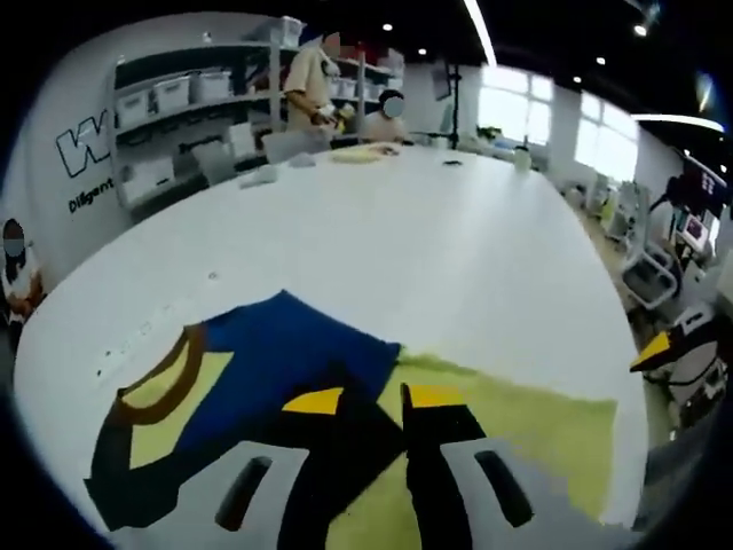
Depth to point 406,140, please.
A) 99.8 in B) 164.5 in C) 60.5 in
C

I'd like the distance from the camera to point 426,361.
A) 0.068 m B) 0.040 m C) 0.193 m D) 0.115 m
C

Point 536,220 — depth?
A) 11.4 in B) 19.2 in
B

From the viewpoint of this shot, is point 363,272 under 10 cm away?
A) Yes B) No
B

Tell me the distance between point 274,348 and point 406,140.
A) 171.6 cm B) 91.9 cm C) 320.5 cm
A

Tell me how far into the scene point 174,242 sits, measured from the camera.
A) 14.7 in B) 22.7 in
A

